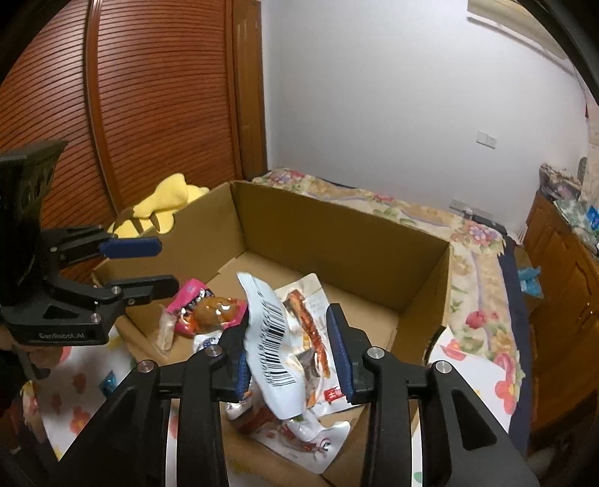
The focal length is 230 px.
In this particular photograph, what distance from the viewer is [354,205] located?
1081 mm

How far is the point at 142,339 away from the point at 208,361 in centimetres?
21.8

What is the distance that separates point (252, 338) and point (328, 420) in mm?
156

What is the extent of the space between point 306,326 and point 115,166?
32.86 inches

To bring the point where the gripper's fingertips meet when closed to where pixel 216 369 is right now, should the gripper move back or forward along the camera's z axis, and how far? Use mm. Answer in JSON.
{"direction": "back", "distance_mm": 60}

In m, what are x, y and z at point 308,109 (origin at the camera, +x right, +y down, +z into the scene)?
(0.127, -1.187, 1.728)

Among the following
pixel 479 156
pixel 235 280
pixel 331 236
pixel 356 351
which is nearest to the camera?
pixel 356 351

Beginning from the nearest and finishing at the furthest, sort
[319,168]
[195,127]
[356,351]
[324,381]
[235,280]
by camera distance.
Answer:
[356,351] < [324,381] < [235,280] < [195,127] < [319,168]

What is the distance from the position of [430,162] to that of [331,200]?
1.03m

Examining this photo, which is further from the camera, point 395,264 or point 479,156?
point 479,156

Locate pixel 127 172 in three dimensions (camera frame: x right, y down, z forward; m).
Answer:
(-0.616, -0.280, 0.657)

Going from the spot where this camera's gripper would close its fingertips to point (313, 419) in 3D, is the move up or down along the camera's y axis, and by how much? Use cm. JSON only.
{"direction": "down", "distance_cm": 10.7}

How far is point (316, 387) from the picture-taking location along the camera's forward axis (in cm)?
19.1

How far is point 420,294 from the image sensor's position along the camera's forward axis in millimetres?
224

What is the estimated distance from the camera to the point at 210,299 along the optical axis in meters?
0.26

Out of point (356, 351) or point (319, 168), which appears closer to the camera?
point (356, 351)

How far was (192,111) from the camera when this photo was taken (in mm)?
810

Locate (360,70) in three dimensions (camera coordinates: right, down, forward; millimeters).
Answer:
(510, -1344, 1315)

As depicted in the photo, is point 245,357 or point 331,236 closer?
point 245,357

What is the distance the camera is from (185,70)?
0.67 metres

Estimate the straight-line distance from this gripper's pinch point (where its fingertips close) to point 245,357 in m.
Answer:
0.05

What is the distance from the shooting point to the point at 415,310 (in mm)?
214

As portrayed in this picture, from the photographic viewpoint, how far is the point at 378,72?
1.26 metres

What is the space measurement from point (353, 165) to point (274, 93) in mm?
984

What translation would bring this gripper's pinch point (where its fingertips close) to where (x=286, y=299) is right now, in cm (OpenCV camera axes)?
(-1.0, 2.6, 14.7)

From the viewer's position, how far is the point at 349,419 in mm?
172

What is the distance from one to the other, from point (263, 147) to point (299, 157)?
0.36 meters
